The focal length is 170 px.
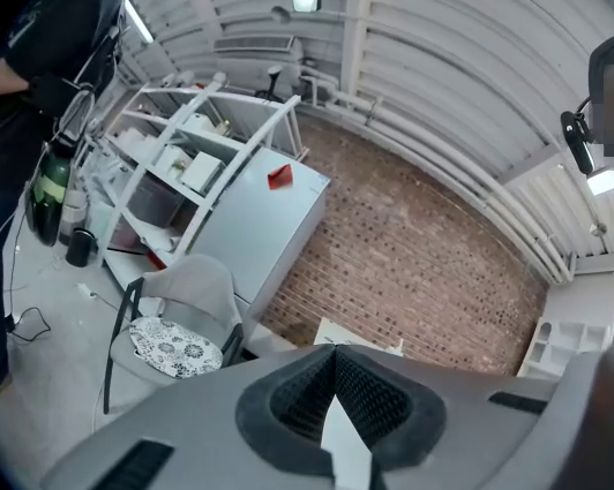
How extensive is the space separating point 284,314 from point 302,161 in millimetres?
1521

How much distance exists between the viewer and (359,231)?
61.73 inches

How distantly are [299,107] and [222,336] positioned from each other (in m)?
2.430

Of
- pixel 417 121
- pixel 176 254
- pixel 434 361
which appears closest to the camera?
pixel 176 254

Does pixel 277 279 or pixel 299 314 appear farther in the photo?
pixel 299 314

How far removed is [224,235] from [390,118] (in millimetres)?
1669

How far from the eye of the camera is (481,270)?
133.9cm

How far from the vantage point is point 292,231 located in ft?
3.223

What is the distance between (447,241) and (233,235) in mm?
1902

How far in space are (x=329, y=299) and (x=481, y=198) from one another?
194.9 centimetres

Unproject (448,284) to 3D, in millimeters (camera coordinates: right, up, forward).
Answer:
(1396, -376, 1370)

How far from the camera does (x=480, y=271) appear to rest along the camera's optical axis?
1338mm

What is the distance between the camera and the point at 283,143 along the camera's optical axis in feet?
5.139

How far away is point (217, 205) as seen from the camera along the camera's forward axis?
1060mm

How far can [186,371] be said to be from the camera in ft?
1.612

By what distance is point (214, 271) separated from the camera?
0.898 meters

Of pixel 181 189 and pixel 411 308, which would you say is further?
pixel 411 308

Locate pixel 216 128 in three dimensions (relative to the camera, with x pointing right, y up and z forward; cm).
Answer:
(-76.1, 95.4, 125.7)

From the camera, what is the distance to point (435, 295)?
1.368m

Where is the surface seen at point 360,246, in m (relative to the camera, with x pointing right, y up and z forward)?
(0.487, -0.007, 1.541)

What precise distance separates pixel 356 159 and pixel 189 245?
1.679 metres

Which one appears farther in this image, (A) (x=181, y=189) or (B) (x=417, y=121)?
(B) (x=417, y=121)

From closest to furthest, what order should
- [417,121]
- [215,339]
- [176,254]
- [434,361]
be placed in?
[215,339]
[176,254]
[434,361]
[417,121]
